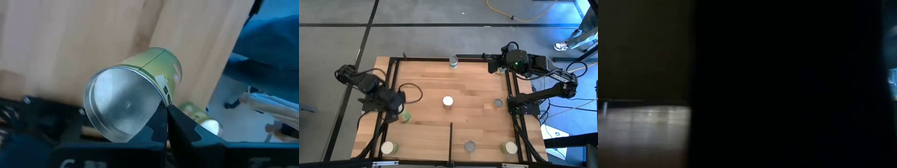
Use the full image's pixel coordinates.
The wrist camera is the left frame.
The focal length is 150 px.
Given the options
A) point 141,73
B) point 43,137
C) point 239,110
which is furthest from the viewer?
point 239,110

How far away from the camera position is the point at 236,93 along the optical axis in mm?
1378

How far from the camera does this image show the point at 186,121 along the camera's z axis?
78mm

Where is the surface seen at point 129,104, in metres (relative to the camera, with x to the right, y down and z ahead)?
(-0.019, 0.018, 0.142)

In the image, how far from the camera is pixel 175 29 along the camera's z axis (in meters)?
0.320

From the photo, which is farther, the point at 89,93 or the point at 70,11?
the point at 70,11

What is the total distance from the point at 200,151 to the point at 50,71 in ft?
1.190

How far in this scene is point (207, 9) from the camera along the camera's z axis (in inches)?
12.80

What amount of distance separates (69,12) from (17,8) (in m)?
0.089

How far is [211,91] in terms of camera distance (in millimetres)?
384

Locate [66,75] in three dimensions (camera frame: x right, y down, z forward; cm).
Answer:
(-18.6, -2.1, 33.4)

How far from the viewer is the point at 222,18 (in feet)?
1.112

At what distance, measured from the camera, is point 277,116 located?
907mm

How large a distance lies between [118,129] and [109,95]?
0.034m

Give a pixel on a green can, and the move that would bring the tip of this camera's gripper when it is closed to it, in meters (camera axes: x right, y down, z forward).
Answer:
(135, 93), offset (-0.024, -0.011, 0.030)

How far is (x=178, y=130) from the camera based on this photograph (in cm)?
7.4

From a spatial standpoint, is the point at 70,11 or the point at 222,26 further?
the point at 222,26

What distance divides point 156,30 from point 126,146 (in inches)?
12.08
